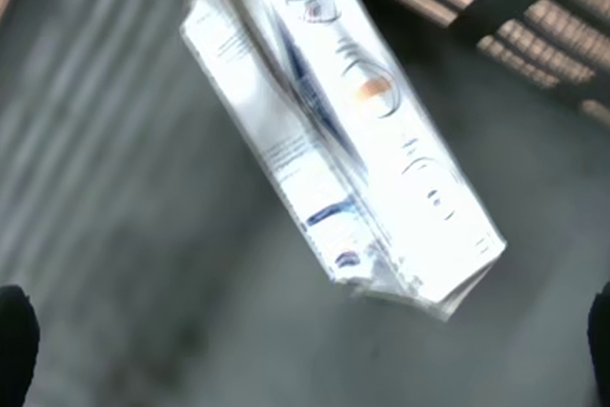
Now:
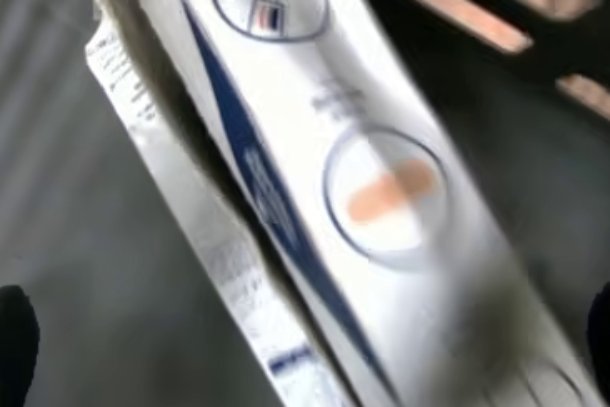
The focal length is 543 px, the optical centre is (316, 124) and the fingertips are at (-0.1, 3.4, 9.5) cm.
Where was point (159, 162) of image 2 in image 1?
[233, 100]
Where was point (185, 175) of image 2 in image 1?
[260, 96]
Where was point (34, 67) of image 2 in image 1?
[144, 39]
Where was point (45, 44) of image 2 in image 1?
[152, 23]
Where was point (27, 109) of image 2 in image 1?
[140, 68]
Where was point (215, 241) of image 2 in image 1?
[271, 148]
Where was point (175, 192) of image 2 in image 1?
[248, 112]
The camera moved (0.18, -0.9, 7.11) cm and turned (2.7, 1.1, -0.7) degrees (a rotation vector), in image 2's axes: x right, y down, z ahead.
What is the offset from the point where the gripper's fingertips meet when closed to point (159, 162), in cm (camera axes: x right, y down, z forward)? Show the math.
Same point in image 1: (233, 100)
Lens distortion: small
Corrected for the turn = (233, 100) rotated by (-2.7, -1.1, 0.7) degrees = (223, 124)
Shift in x = 223 - 159 = 64 px
Pixels from centre = 223 - 316 = -93 px
Depth = (focal length × move right - pixels from centre × move ahead) / shift = (543 × 0.18 - (-93) × 7.11) / 64 = (97.74 - (-661.23)) / 64 = 758.97 / 64 = 11.9 cm
Right of the camera = (x - centre x) × depth / focal length = (159 - 316) × 11.9 / 543 = -3.4 cm
Down from the camera = (y - centre y) × depth / focal length = (162 - 124) × 11.9 / 543 = 0.8 cm
From the fingertips = (right, down, depth) - fingertips = (-3.4, 0.8, 11.9) - (-0.1, 3.4, 9.5) = (-3.3, -2.6, 2.4) cm
Is that point where the fingertips would close? no
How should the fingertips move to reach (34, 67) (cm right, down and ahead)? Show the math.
Same point in image 1: (144, 39)
Lens distortion: small
Corrected for the turn = (144, 39) rotated by (-2.7, -1.1, 0.7) degrees = (134, 62)
Shift in x = 134 - 34 = 100 px
Pixels from centre = 134 - 316 = -182 px
Depth = (focal length × move right - pixels from centre × move ahead) / shift = (543 × 0.18 - (-182) × 7.11) / 100 = (97.74 - (-1294.02)) / 100 = 1391.76 / 100 = 13.9 cm
Right of the camera = (x - centre x) × depth / focal length = (34 - 316) × 13.9 / 543 = -7.2 cm
Down from the camera = (y - centre y) × depth / focal length = (67 - 124) × 13.9 / 543 = -1.5 cm
From the fingertips = (right, down, depth) - fingertips = (-7.2, -1.5, 13.9) - (-0.1, 3.4, 9.5) = (-7.1, -4.9, 4.4) cm
Is that point where the fingertips would close? no
